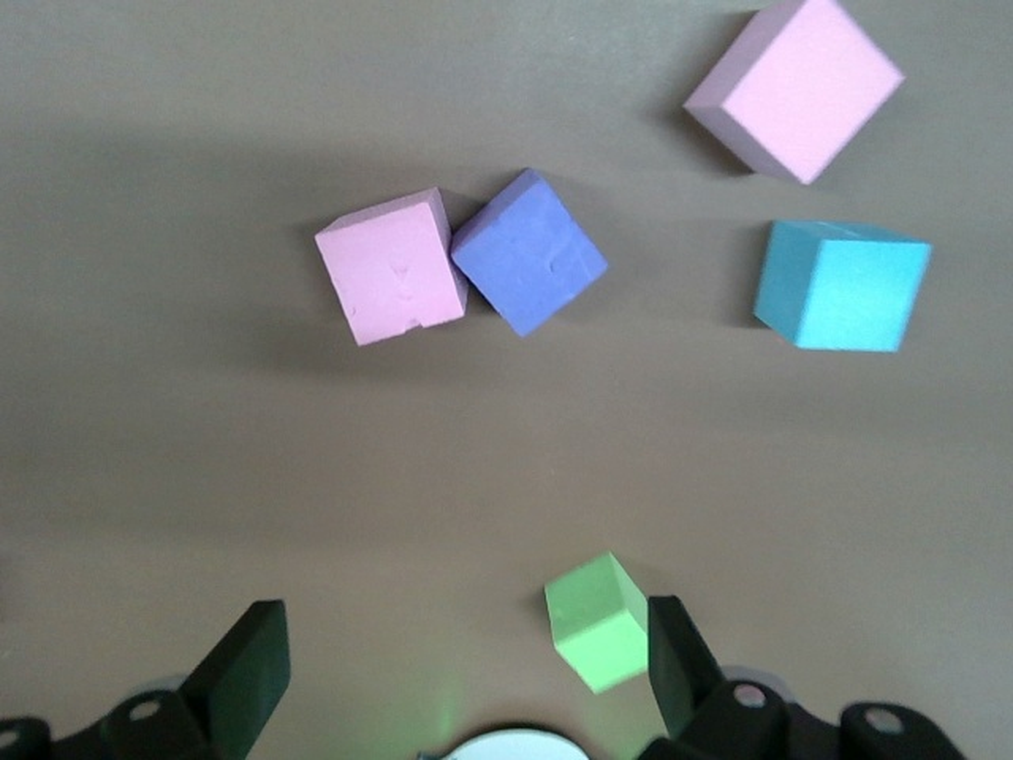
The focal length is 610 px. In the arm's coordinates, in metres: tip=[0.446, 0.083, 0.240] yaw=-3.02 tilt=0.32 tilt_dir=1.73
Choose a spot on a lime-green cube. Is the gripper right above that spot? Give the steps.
Lime-green cube: at (597, 621)
Where the gripper would land: (483, 314)
Error right in the picture ≈ 0.074 m
Error up in the picture ≈ -0.210 m
Picture right, in the arm's axes = (cos(yaw), sin(yaw)) = (cos(-3.02), sin(-3.02)) = (-0.993, -0.121)
Picture up, in the arm's axes = (-sin(yaw), cos(yaw)) = (0.121, -0.993)
Move = error right * picture right + error up * picture up = 0.074 * (-0.993, -0.121) + (-0.210) * (0.121, -0.993) = (-0.099, 0.200) m
Target = tip + move = (0.446, 0.083) + (-0.099, 0.200) = (0.347, 0.283) m
Distance to move = sqrt((-0.099)^2 + 0.200^2) = 0.223 m
Lined up (within 0.02 m)? 0.223 >= 0.02, so no
